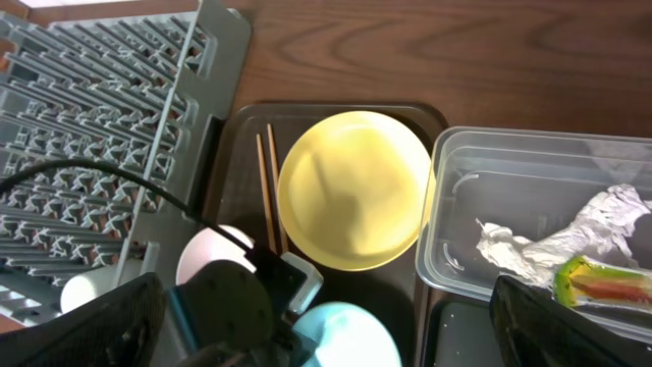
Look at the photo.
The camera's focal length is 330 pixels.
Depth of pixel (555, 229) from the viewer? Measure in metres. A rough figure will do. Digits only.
0.31

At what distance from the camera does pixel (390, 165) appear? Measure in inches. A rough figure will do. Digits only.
15

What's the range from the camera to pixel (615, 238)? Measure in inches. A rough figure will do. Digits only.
11

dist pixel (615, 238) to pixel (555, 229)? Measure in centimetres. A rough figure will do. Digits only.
4

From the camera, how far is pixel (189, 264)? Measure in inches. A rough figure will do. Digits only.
16

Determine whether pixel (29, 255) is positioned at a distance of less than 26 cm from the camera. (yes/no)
no

